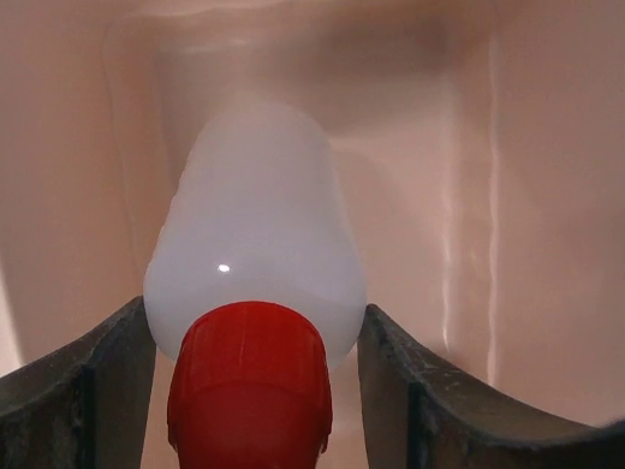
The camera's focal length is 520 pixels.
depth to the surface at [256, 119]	7.2 in.
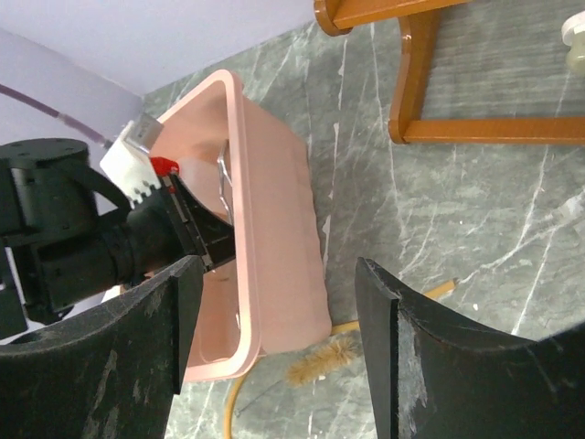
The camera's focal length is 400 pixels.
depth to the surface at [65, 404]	2.4 in.
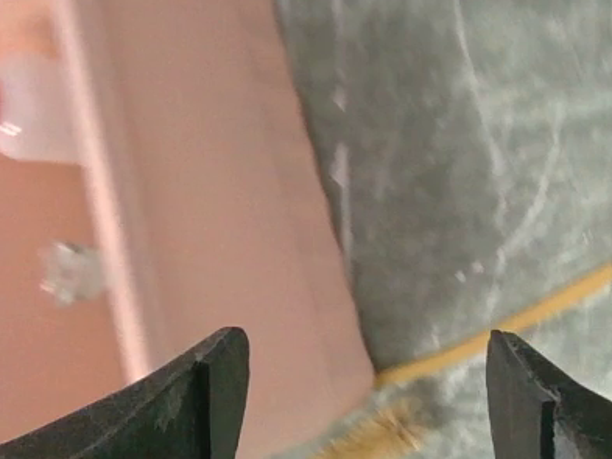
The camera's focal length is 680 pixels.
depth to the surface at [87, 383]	16.6 in.
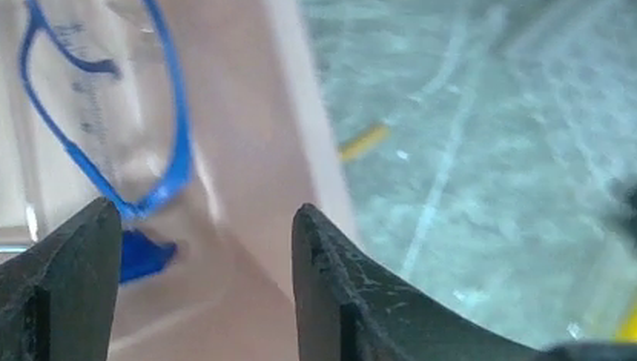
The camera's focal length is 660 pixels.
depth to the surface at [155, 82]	12.2 in.
